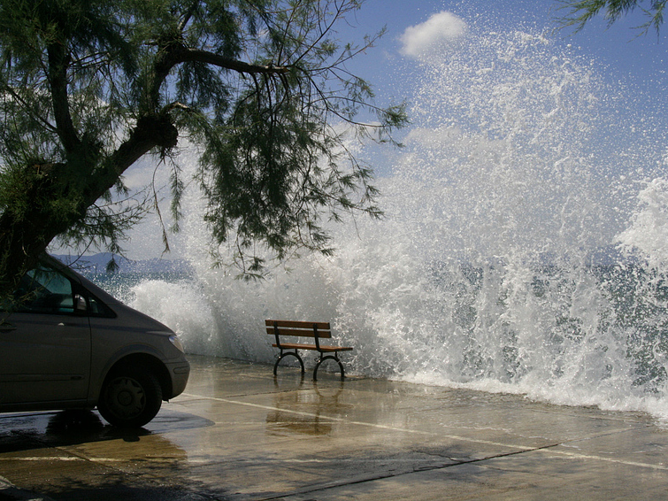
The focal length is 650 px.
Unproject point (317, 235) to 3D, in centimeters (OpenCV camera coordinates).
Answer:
(-17, -15, 643)

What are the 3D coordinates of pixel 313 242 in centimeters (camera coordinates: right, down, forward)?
(-21, -8, 656)

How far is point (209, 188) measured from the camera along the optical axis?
642 centimetres

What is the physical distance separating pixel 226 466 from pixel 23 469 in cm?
169

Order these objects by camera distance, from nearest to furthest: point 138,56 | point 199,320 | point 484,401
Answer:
1. point 138,56
2. point 484,401
3. point 199,320

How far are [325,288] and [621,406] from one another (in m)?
7.18

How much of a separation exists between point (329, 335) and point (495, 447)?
5185mm

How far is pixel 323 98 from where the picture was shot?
640 cm

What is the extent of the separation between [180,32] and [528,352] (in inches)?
303

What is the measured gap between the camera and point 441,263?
13.2 m

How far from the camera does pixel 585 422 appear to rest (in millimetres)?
7632

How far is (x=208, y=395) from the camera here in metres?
9.92

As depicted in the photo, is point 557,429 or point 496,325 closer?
point 557,429

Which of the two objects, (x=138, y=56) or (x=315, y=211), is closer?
(x=138, y=56)

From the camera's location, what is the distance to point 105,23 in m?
4.60

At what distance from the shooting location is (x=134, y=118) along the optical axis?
4.91m

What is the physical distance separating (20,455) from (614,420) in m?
6.52

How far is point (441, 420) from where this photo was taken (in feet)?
25.9

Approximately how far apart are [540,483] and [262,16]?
15.9 feet

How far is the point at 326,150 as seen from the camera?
20.8ft

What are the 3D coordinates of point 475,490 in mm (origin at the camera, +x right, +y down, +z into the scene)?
(1064, 1806, 4880)

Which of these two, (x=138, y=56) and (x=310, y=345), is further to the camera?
(x=310, y=345)

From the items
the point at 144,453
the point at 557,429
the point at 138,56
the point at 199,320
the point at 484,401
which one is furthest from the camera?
the point at 199,320
